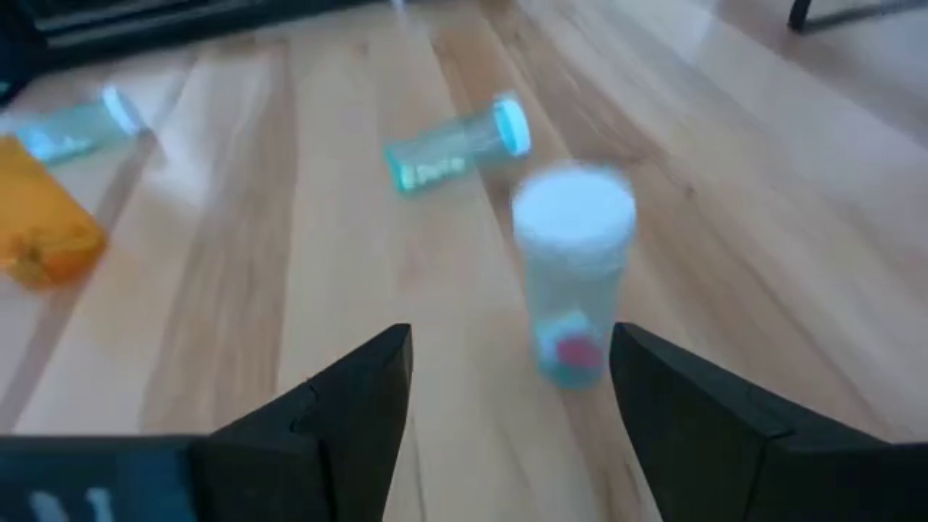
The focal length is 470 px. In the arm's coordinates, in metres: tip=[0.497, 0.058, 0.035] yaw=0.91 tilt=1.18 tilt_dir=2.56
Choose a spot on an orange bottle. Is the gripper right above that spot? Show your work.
Orange bottle: pixel (52, 238)
Where the gripper would land: (530, 422)
Offset right in the image ~ -0.193 m
Offset up in the image ~ 0.084 m
Image right, in the arm's axes = (cos(yaw), sin(yaw)) = (cos(0.91), sin(0.91)) = (0.614, 0.790)
Image up, in the arm's axes = (-sin(yaw), cos(yaw)) = (-0.790, 0.614)
Move = offset right * image right + offset up * image up = -0.193 * (0.614, 0.790) + 0.084 * (-0.790, 0.614) = (-0.185, -0.101) m
New position = tip + move = (0.497, 0.058) + (-0.185, -0.101) = (0.312, -0.043) m
Length of the move = sqrt((-0.185)**2 + (-0.101)**2) = 0.211 m
Lined up (within 0.02 m)? 0.211 >= 0.02, so no
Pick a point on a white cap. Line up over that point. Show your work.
White cap: pixel (574, 200)
Where the gripper would land: (530, 422)
Offset right in the image ~ 0.017 m
Offset up in the image ~ 0.022 m
Image right, in the arm's axes = (cos(yaw), sin(yaw)) = (cos(0.91), sin(0.91)) = (0.614, 0.790)
Image up, in the arm's axes = (-sin(yaw), cos(yaw)) = (-0.790, 0.614)
Move = offset right * image right + offset up * image up = 0.017 * (0.614, 0.790) + 0.022 * (-0.790, 0.614) = (-0.007, 0.027) m
New position = tip + move = (0.497, 0.058) + (-0.007, 0.027) = (0.490, 0.085) m
Length of the move = sqrt((-0.007)**2 + 0.027**2) = 0.028 m
Already lined up (within 0.02 m)? 0.028 >= 0.02, so no
